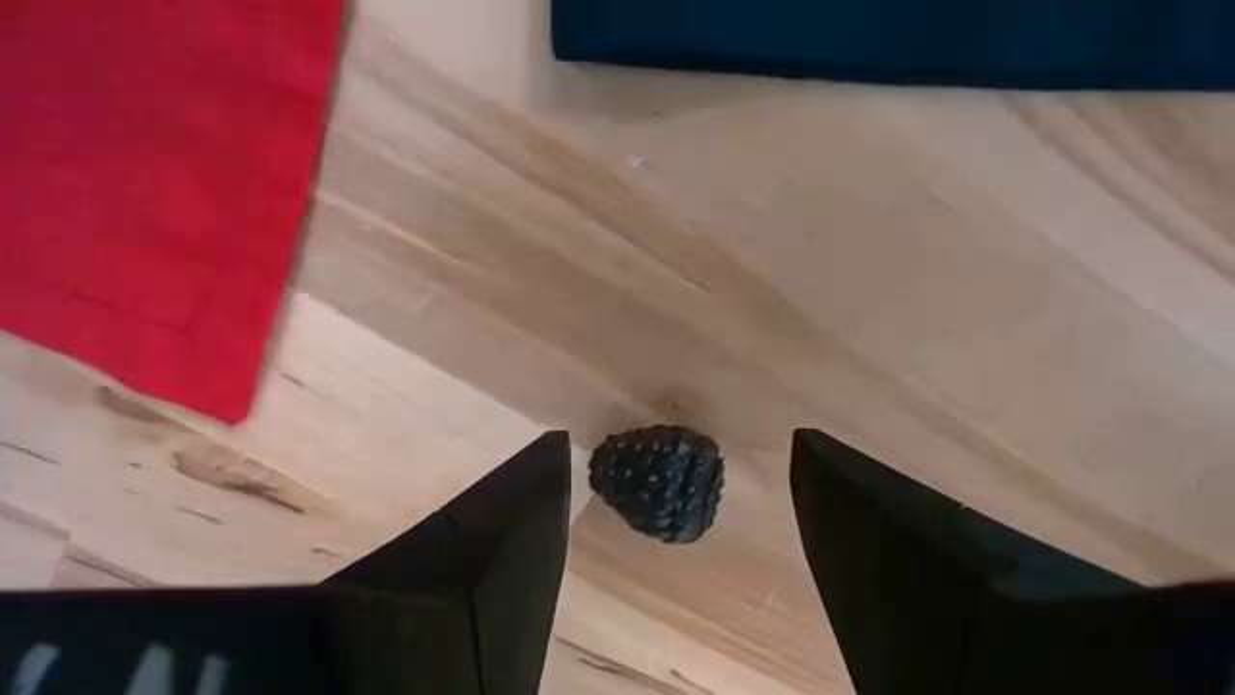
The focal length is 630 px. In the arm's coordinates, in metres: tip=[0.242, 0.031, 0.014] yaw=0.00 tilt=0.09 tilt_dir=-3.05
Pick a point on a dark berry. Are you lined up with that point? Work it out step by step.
Dark berry: at (657, 479)
Going straight down, the gripper lands at: (691, 397)
Gap right in the picture ≈ -0.006 m
Gap up in the picture ≈ -0.010 m
Picture right, in the arm's axes = (cos(yaw), sin(yaw)) = (cos(0.00), sin(0.00)) = (1.000, 0.000)
Picture up, in the arm's axes = (-sin(yaw), cos(yaw)) = (0.000, 1.000)
Move = gap right × picture right + gap up × picture up = -0.006 × (1.000, 0.000) + (-0.010) × (0.000, 1.000) = (-0.006, -0.010) m
Target = tip + move = (0.242, 0.031) + (-0.006, -0.010) = (0.236, 0.021) m
Distance to move = √((-0.006)² + (-0.010)²) = 0.012 m
Lined up (within 0.02 m)? 0.012 < 0.02, so yes
